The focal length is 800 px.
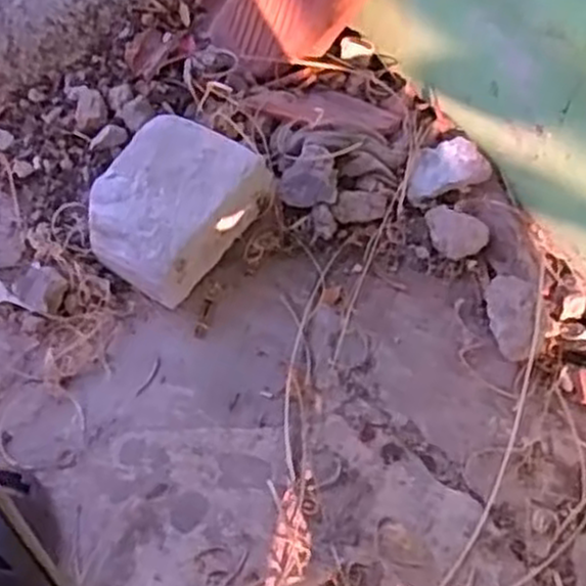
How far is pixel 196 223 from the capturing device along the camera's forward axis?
103.8cm

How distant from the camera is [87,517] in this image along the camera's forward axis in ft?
3.045

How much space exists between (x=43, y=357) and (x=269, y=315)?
30.6 cm

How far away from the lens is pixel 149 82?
4.121ft

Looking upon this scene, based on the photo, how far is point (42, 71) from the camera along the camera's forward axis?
1287 millimetres

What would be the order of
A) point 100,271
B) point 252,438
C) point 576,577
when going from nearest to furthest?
1. point 576,577
2. point 252,438
3. point 100,271

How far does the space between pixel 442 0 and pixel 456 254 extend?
34.1 cm

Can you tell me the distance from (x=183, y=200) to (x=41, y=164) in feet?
0.974

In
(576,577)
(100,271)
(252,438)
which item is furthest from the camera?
(100,271)

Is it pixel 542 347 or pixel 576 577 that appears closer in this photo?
pixel 576 577

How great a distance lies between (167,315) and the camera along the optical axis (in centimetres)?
109.2

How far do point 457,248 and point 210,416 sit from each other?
1.336 feet

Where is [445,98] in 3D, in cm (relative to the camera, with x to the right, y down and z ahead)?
(22.2, -28.3, 116.0)

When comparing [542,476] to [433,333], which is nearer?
[542,476]

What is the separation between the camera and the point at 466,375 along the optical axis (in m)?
1.038

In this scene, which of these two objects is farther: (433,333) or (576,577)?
(433,333)

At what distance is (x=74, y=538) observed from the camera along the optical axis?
0.908 meters

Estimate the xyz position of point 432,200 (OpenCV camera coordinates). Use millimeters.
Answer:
(198, -132, 1142)

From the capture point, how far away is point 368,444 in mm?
985

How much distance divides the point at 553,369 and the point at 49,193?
0.754 meters

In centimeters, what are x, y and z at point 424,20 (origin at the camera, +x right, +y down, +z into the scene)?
(18.3, -37.9, 110.1)

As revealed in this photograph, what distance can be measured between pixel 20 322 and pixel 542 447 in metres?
0.690

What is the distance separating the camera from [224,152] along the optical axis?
108.4cm
